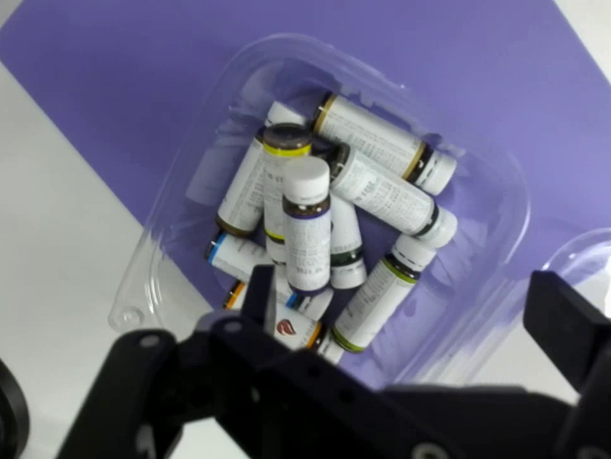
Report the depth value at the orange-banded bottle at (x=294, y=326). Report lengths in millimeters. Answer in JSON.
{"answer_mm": 280}
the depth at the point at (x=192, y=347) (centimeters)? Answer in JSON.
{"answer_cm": 11.6}
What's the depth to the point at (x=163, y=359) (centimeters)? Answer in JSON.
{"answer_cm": 10.2}
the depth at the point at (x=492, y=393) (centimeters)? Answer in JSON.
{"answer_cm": 9.6}
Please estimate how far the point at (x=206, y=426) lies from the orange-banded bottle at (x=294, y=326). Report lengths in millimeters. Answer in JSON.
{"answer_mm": 130}
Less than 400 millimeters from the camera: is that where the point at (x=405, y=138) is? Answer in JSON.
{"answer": true}
